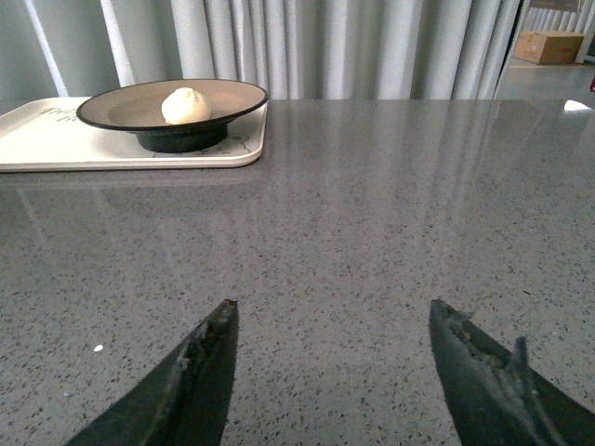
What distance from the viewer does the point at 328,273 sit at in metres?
0.26

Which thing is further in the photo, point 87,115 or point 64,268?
point 87,115

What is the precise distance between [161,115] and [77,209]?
21.2cm

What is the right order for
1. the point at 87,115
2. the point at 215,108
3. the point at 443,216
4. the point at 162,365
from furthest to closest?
the point at 215,108
the point at 87,115
the point at 443,216
the point at 162,365

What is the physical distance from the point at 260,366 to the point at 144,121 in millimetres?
398

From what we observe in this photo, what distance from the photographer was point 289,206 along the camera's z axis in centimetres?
33.7

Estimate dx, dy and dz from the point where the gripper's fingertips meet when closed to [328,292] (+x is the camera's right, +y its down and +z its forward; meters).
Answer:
(0.012, 0.020, 0.141)

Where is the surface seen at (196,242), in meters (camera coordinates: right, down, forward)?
(-0.079, 0.012, 0.289)

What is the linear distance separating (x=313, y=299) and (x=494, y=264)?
137 mm

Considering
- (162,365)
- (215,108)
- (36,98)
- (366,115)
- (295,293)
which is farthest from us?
(36,98)

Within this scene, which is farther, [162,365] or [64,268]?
[64,268]

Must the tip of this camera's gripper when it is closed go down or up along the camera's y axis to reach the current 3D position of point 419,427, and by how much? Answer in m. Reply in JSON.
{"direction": "down", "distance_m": 0.068}

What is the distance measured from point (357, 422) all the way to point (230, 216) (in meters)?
0.20

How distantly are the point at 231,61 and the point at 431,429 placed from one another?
0.61 meters

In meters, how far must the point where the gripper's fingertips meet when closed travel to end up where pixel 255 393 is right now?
0.10

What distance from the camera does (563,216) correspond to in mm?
323

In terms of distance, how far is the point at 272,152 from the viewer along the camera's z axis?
44.4 cm

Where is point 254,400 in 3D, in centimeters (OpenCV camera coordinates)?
(-2.1, 8.3, 17.8)

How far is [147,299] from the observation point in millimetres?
236

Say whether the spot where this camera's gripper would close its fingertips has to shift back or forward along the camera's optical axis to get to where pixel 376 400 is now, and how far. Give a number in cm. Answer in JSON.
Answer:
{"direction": "forward", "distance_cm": 7.7}

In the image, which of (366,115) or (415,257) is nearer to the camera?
(415,257)

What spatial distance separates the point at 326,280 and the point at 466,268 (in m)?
0.10

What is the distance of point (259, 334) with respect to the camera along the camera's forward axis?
21.1 cm

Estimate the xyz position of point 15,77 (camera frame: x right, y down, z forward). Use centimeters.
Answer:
(-51.2, -27.2, 66.5)

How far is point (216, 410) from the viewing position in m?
0.08

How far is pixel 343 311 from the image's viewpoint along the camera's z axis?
0.744 feet

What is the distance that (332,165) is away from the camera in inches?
16.31
